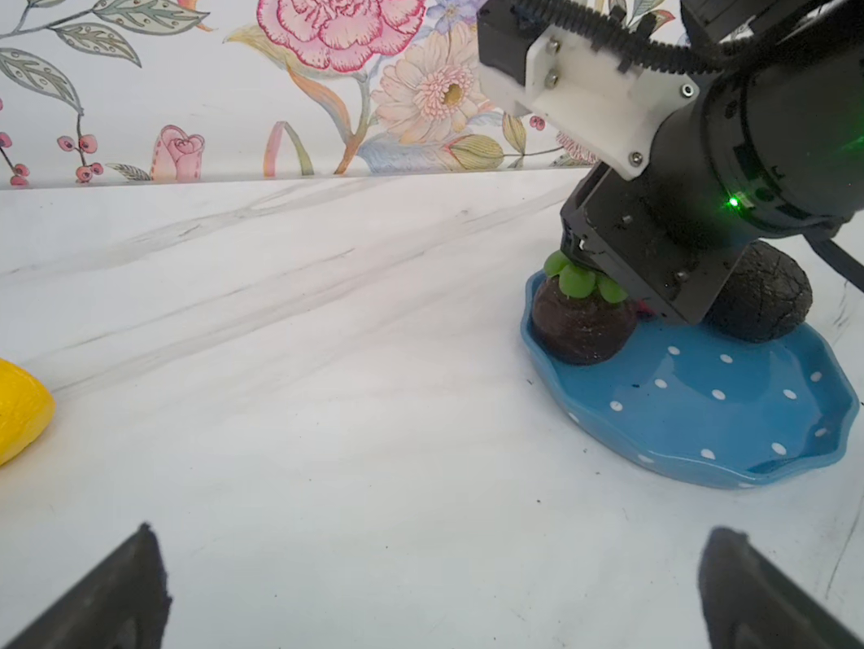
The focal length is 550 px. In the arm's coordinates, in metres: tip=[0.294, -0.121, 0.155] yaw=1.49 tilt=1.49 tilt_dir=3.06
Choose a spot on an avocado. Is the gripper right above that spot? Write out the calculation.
Avocado: at (761, 291)
Where the gripper would land: below the image
Gap right in the image ≈ 0.206 m
Gap up in the image ≈ 0.217 m
Image right, in the arm's axes = (cos(yaw), sin(yaw)) = (cos(1.49), sin(1.49)) = (0.081, 0.997)
Image up, in the arm's axes = (-sin(yaw), cos(yaw)) = (-0.997, 0.081)
Move = gap right × image right + gap up × image up = 0.206 × (0.081, 0.997) + 0.217 × (-0.997, 0.081) = (-0.200, 0.223) m
New position = tip + move = (0.294, -0.121) + (-0.200, 0.223) = (0.094, 0.102) m
Length of the move = √((-0.200)² + 0.223²) = 0.300 m
Lined up (within 0.02 m)? 0.300 ≥ 0.02, so no
